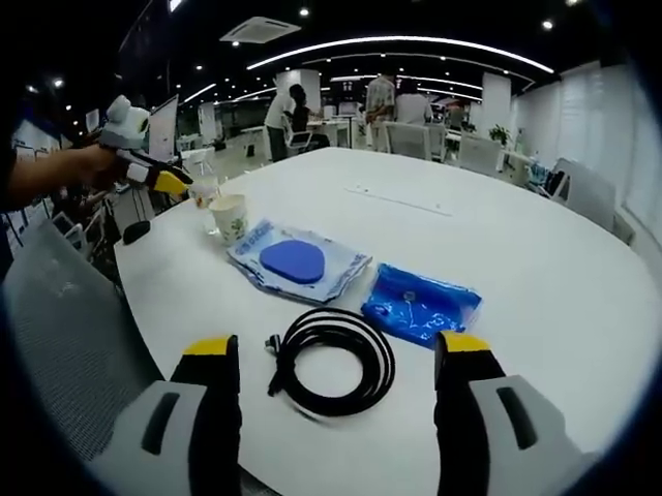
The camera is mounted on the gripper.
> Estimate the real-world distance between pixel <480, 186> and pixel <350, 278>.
72.5 centimetres
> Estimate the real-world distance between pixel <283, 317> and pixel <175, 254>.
29.4 centimetres
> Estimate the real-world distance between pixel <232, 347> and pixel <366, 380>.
14.7 centimetres
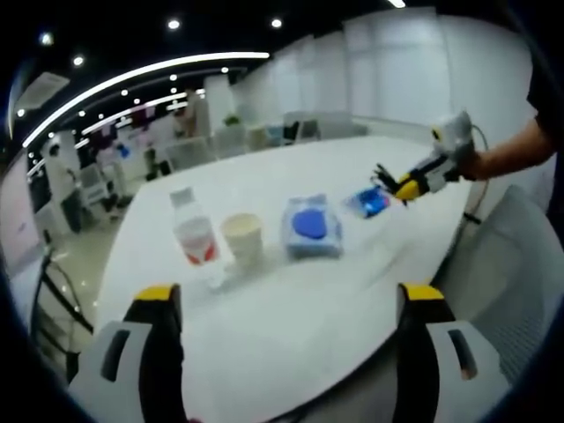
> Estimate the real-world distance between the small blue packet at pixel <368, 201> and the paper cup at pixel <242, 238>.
35.8 centimetres
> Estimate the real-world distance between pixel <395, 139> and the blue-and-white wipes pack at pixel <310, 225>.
180.2 centimetres
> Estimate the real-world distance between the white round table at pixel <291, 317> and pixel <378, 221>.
31.7 centimetres
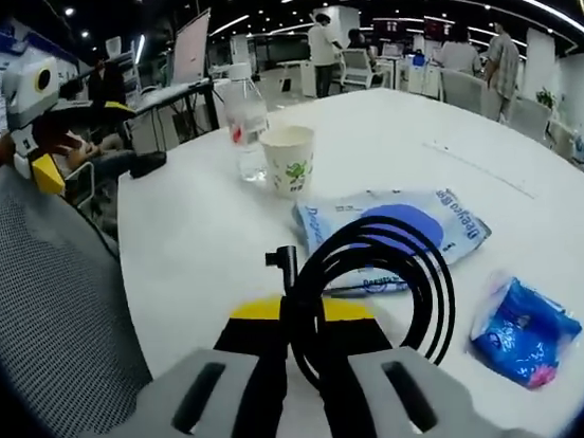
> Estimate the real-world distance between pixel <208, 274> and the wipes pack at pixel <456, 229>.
28.4 centimetres
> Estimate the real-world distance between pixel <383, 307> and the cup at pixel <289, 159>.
19.0 centimetres
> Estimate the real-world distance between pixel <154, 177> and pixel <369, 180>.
42.1 centimetres
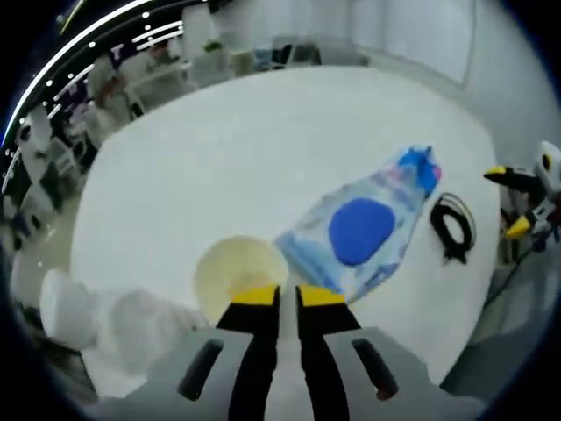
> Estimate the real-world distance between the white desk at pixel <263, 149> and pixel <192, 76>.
236.7 centimetres
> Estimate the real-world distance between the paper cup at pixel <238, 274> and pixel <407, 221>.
24.0 centimetres
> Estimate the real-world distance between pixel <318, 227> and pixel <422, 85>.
184.5 centimetres
